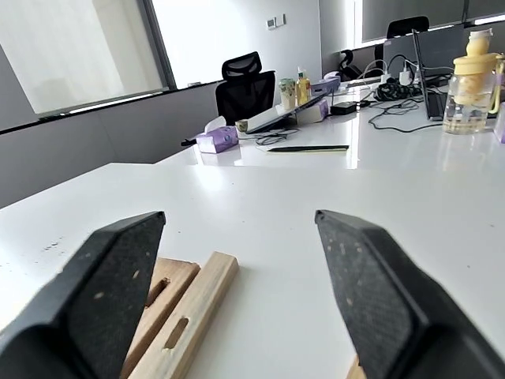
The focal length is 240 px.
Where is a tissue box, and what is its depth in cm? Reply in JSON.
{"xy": [217, 140], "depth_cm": 78.4}
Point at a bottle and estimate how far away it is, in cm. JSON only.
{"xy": [473, 66], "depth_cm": 46.7}
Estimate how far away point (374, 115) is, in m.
0.808
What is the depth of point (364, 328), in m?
0.069
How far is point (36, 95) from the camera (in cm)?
129.8
